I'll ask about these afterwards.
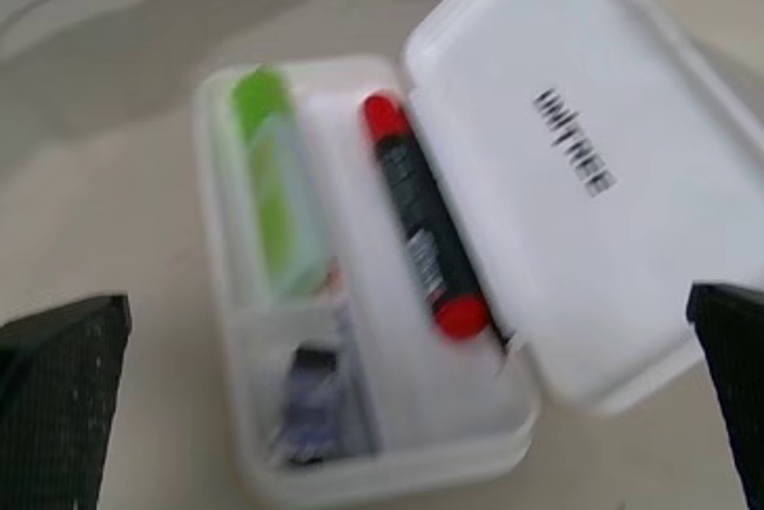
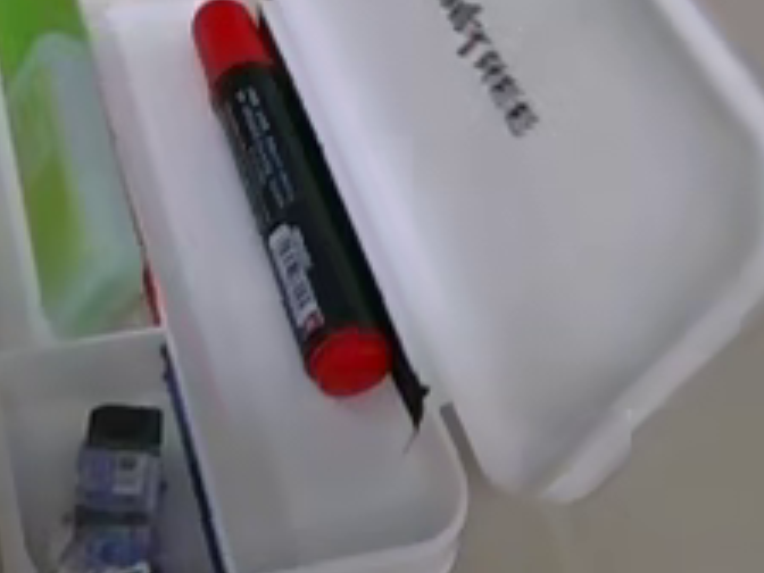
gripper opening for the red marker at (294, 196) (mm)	19
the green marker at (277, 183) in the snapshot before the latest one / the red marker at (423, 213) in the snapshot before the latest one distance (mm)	49
